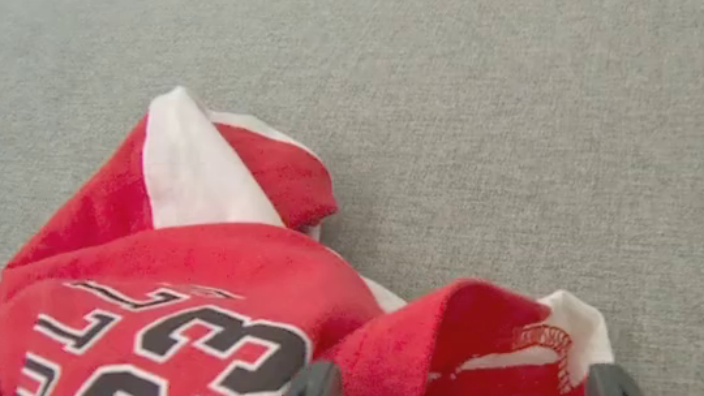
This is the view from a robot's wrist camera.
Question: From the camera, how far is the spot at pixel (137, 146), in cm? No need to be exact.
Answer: Approximately 19 centimeters.

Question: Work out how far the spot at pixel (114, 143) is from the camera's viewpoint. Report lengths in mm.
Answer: Approximately 284 millimeters.

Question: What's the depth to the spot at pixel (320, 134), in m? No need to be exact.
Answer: Approximately 0.25 meters.

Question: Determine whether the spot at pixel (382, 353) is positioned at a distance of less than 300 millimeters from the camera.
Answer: Yes.

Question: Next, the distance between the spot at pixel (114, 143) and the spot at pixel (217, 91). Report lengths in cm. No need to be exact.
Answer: Approximately 5 centimeters.

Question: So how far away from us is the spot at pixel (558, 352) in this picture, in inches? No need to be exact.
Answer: Approximately 5 inches.

